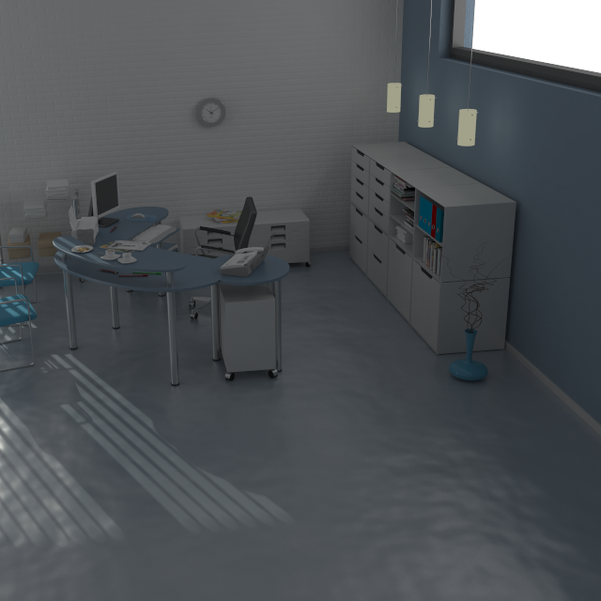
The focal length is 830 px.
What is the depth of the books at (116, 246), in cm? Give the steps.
Endpoints: (101, 248), (135, 244)
Real span ≈ 26.8 cm
Span in the image = sqrt((135 - 101)^2 + (248 - 244)^2) = 34 px
Distance from the camera = focal length * real span / span in the image = 830 * 26.8 / 34 = 654.2 cm
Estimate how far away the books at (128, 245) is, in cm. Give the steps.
Endpoints: (107, 245), (147, 246)
Real span ≈ 31.7 cm
Span in the image = sqrt((147 - 107)^2 + (246 - 245)^2) = 40 px
Distance from the camera = focal length * real span / span in the image = 830 * 31.7 / 40 = 657.8 cm
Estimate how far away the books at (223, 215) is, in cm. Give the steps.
Endpoints: (207, 214), (240, 214)
Real span ≈ 32.8 cm
Span in the image = 240 - 207 = 33 px
Distance from the camera = focal length * real span / span in the image = 830 * 32.8 / 33 = 825.0 cm
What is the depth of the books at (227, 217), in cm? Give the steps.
Endpoints: (209, 215), (240, 215)
Real span ≈ 30.1 cm
Span in the image = 240 - 209 = 31 px
Distance from the camera = focal length * real span / span in the image = 830 * 30.1 / 31 = 805.9 cm
